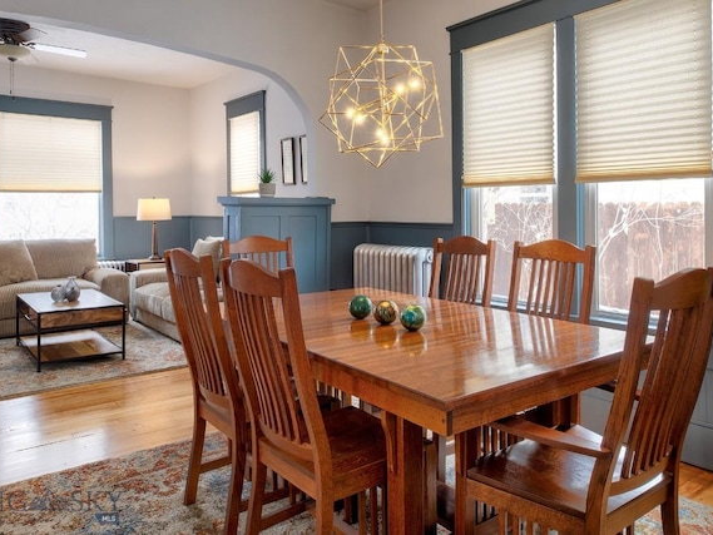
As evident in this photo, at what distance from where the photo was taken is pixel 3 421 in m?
3.46

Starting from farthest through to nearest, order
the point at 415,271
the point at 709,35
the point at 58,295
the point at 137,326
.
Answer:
the point at 137,326 → the point at 58,295 → the point at 415,271 → the point at 709,35

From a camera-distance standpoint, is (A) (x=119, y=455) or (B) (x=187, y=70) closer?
(A) (x=119, y=455)

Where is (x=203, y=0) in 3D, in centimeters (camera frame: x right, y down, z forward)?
(-102, -179, 400)

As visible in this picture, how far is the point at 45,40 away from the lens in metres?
5.73

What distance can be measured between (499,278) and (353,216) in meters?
1.43

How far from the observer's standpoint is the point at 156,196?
772 cm

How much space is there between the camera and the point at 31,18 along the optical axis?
3441mm

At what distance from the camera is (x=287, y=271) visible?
1542mm

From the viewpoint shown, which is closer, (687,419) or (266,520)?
(687,419)

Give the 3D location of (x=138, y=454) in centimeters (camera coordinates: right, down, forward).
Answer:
(-108, 93, 297)

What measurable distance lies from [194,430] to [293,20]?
3.25m

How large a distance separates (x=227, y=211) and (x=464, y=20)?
2.11 meters

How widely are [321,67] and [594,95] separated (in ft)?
7.20

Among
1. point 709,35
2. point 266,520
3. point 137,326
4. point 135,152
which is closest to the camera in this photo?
point 266,520

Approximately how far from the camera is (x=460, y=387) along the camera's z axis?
146 centimetres

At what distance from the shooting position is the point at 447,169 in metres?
4.13

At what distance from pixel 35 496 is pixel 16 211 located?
17.4 ft

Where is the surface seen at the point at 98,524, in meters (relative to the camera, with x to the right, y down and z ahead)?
(-0.99, 0.98, 2.30)

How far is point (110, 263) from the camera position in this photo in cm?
731

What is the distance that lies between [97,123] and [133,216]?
1182 millimetres

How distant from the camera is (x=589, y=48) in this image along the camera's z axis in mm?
3219

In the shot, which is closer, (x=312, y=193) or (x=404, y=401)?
(x=404, y=401)
